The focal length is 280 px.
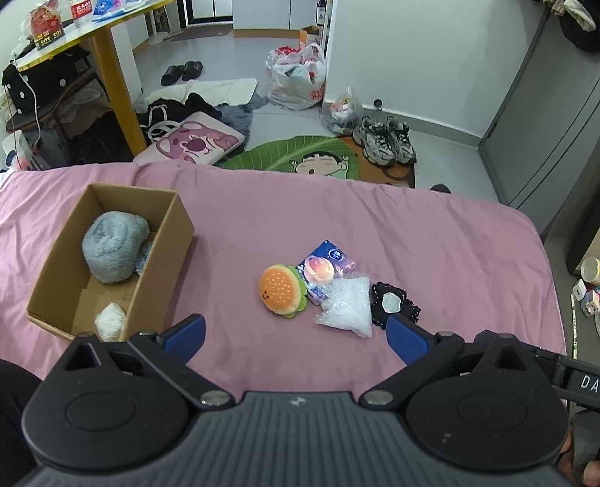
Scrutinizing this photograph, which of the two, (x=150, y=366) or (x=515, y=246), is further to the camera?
(x=515, y=246)

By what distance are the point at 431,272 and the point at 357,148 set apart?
0.934 meters

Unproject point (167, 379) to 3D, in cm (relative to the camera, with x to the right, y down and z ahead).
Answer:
(-3.5, 3.5, 6.4)

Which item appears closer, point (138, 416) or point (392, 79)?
point (138, 416)

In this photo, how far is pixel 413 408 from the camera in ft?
0.173

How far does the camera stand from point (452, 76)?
0.980 meters

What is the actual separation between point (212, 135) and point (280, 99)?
1.461ft

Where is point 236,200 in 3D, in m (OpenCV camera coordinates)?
(-0.092, -0.076, 0.414)

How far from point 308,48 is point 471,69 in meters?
0.819

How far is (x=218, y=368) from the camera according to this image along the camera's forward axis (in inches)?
11.59

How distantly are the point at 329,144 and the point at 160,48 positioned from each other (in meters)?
2.084

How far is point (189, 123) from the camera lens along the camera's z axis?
41.08 inches

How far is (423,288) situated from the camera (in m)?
0.356

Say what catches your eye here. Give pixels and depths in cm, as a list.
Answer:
- burger plush [281,292]: 31.8 cm
- pink bed [375,224]: 40.5 cm
- cardboard box [158,262]: 27.6 cm

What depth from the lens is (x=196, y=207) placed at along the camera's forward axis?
0.403 meters

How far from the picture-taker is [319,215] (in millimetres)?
408

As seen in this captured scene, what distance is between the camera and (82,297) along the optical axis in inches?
12.18

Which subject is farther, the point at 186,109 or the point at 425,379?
the point at 186,109
